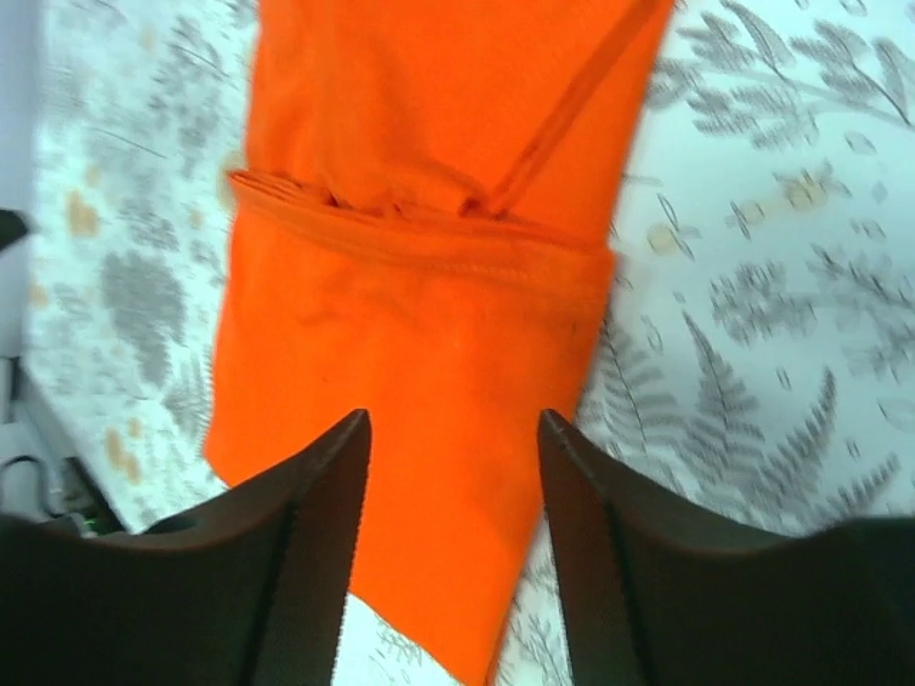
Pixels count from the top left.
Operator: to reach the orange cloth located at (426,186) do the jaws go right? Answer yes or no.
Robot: No
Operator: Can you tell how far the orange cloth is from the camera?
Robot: 0.221 meters
